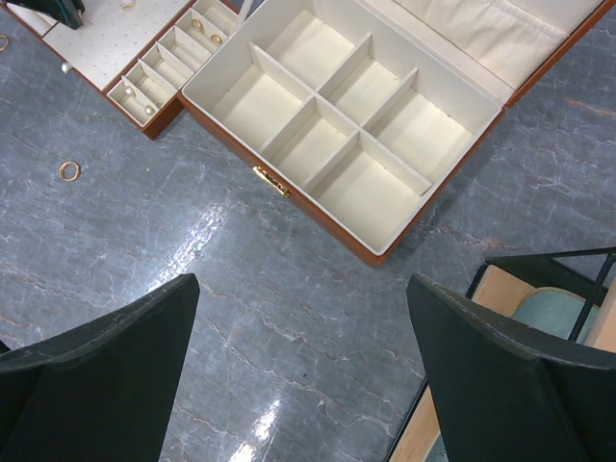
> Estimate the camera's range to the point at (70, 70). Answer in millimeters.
397 millimeters
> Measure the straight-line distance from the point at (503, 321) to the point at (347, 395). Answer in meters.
0.282 meters
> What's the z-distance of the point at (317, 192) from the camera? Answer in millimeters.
364 millimeters
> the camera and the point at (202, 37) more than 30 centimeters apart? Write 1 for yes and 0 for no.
1
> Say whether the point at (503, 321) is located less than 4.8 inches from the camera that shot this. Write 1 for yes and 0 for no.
1
